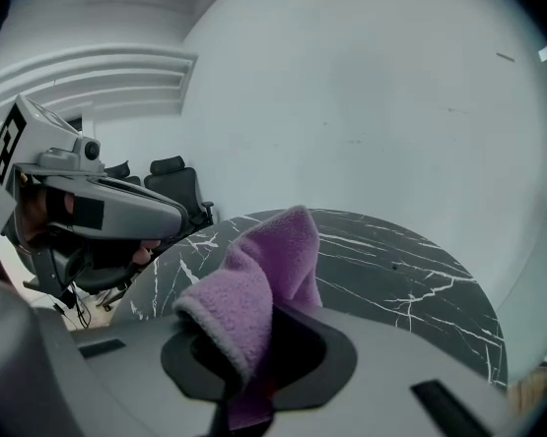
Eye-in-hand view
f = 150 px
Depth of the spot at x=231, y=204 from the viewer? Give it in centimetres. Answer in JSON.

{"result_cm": 114.0}

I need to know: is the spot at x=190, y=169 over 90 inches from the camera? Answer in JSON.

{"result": false}

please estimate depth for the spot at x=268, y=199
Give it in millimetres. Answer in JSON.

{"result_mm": 881}

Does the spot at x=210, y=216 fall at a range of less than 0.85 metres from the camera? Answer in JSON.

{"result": false}

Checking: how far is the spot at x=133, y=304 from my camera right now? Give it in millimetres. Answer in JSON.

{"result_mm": 183}

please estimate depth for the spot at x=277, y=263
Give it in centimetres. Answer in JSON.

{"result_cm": 10.1}

